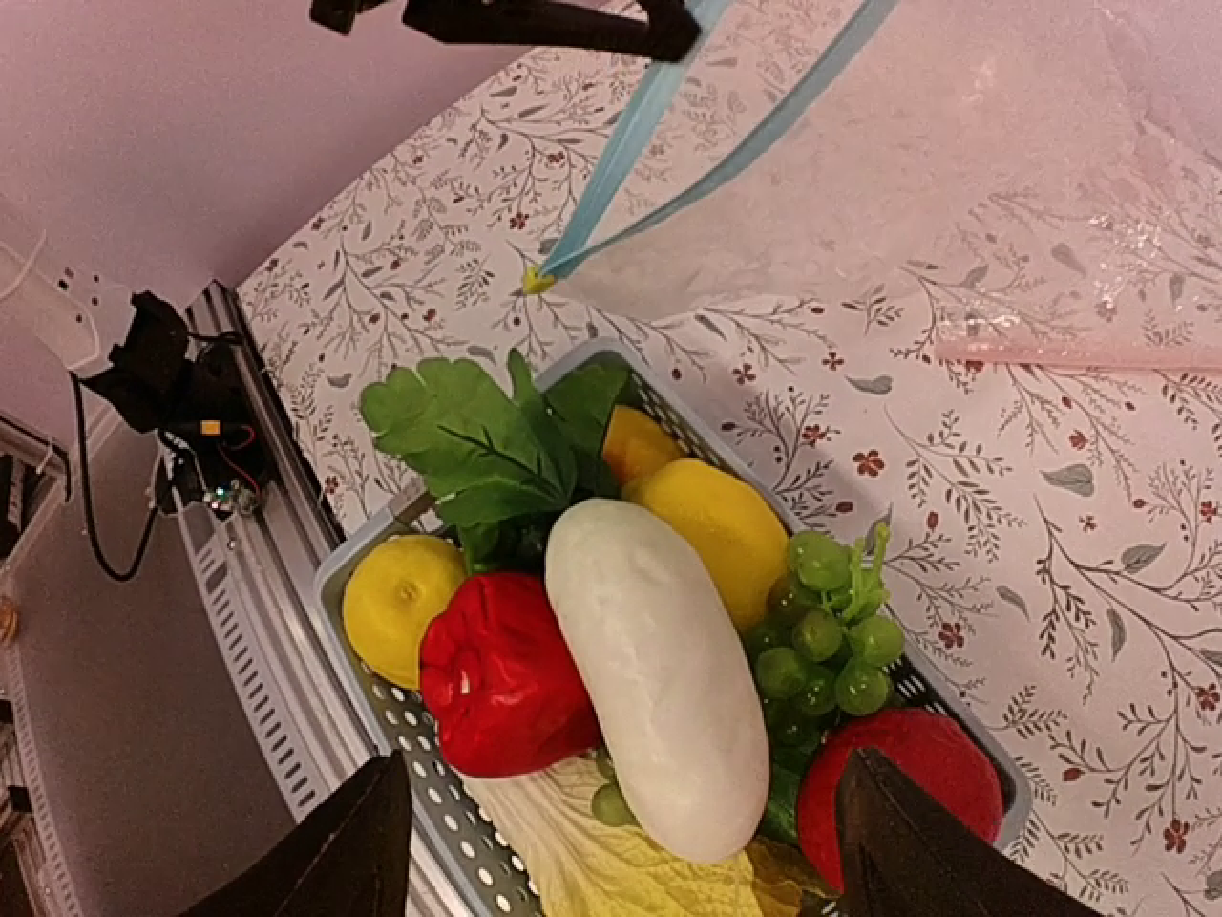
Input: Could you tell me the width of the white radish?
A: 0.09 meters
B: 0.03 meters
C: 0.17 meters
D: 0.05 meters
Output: D: 0.05 meters
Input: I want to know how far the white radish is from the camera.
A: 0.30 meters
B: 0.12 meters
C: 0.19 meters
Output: C: 0.19 meters
